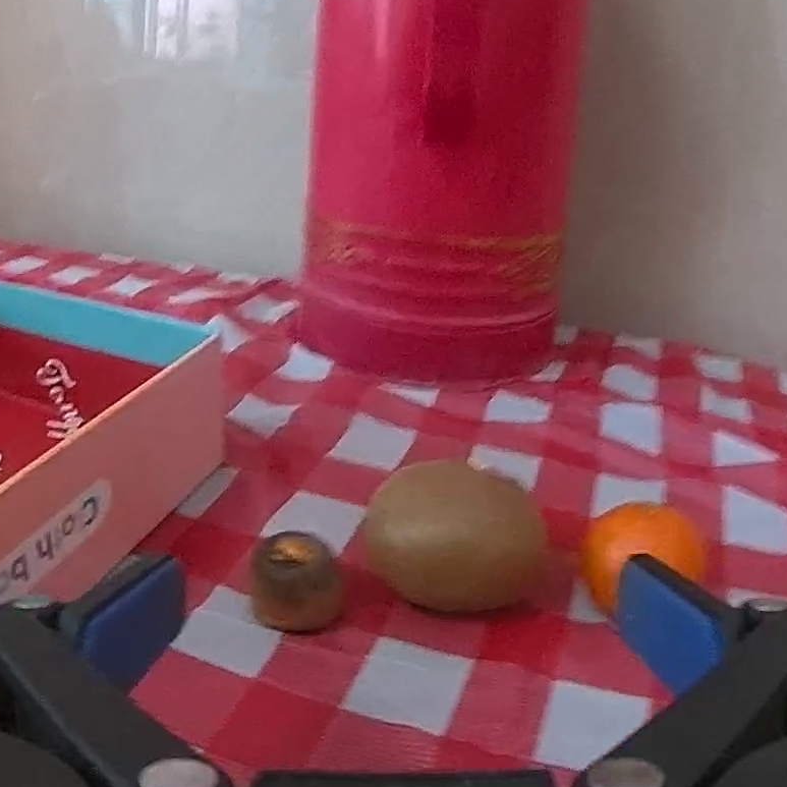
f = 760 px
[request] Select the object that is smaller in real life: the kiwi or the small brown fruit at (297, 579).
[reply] The small brown fruit.
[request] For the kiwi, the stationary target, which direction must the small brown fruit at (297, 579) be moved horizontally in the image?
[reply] Right.
